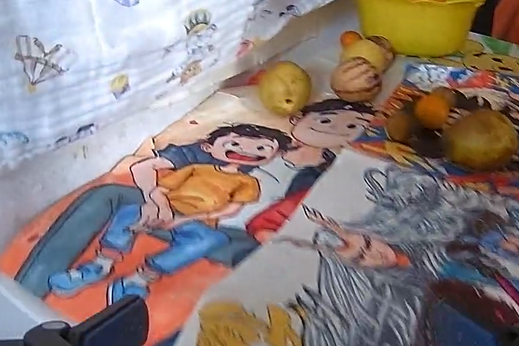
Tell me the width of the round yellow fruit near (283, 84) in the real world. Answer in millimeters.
54mm
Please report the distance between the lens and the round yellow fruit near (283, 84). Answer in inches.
16.5in
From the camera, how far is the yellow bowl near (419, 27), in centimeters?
57.0cm
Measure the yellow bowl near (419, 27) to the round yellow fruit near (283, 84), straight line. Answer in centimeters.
27.1cm
